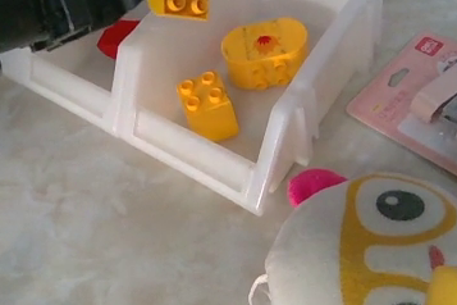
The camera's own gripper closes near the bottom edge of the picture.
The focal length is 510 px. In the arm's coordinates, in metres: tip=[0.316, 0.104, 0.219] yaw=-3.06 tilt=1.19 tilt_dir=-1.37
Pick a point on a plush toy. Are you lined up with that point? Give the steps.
Plush toy: pixel (360, 245)
Going straight down, the gripper lands: below the image
Gap right in the image ≈ 0.044 m
Gap up in the image ≈ 0.062 m
Image right, in the arm's axes = (cos(yaw), sin(yaw)) = (cos(-3.06), sin(-3.06)) = (-0.997, -0.082)
Image up, in the arm's axes = (-sin(yaw), cos(yaw)) = (0.082, -0.997)
Move = gap right × image right + gap up × image up = 0.044 × (-0.997, -0.082) + 0.062 × (0.082, -0.997) = (-0.039, -0.065) m
Goal = tip + move = (0.316, 0.104) + (-0.039, -0.065) = (0.277, 0.039) m
Length of the move = √((-0.039)² + (-0.065)²) = 0.076 m
Lined up (within 0.02 m)? 0.076 ≥ 0.02, so no
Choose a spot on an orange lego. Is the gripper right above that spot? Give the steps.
Orange lego: pixel (206, 103)
Going straight down, the gripper lands: below the image
Gap right in the image ≈ -0.028 m
Gap up in the image ≈ 0.191 m
Image right, in the arm's axes = (cos(yaw), sin(yaw)) = (cos(-3.06), sin(-3.06)) = (-0.997, -0.082)
Image up, in the arm's axes = (-sin(yaw), cos(yaw)) = (0.082, -0.997)
Move = gap right × image right + gap up × image up = -0.028 × (-0.997, -0.082) + 0.191 × (0.082, -0.997) = (0.044, -0.188) m
Goal = tip + move = (0.316, 0.104) + (0.044, -0.188) = (0.360, -0.084) m
Length of the move = √(0.044² + (-0.188)²) = 0.193 m
Lined up (within 0.02 m)? 0.193 ≥ 0.02, so no
